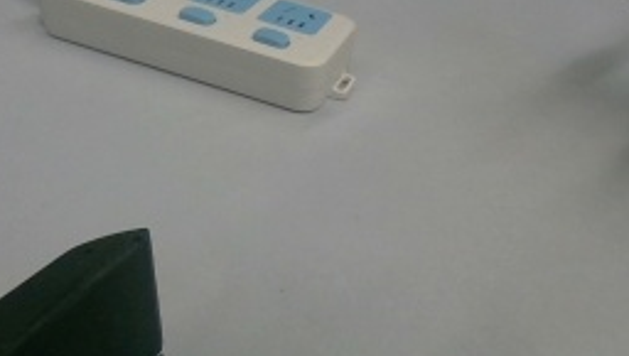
> I need the actual distance from the spot at pixel <288, 23> to the spot at pixel <374, 281>, not the on-screen one. Tell me briefly.
Straight line: 164 mm.
> What depth does the camera see the spot at pixel <288, 23> at? Answer in a sentence.
It's roughly 304 mm from the lens.
> Measure how far the spot at pixel <406, 52> and the spot at pixel <190, 342> are from each other. Tell me briefly.
About 249 mm.
> For this image, determine the depth of the spot at pixel <180, 99>. Tell me briefly.
About 286 mm.
> Tell me which of the spot at pixel <374, 281> and the spot at pixel <94, 50> sits nearer to the lens. Tell me briefly.
Looks like the spot at pixel <374, 281>.
> Estimate how far the spot at pixel <94, 50> lies from the spot at pixel <180, 99> in the physical scene. Tell me briefly.
Approximately 65 mm.
